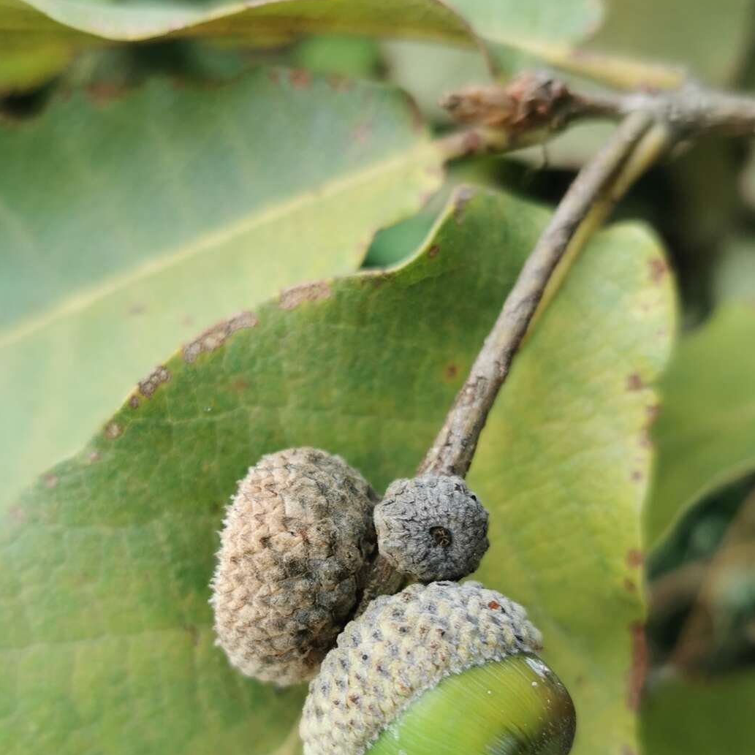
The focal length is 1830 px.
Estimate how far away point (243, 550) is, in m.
0.13
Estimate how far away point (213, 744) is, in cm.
14.4
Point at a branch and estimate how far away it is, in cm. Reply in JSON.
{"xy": [532, 297], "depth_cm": 13.8}
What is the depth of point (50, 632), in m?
0.14
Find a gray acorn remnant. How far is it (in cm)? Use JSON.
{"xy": [432, 528], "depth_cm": 12.7}
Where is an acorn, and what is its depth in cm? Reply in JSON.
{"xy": [441, 716], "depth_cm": 12.3}
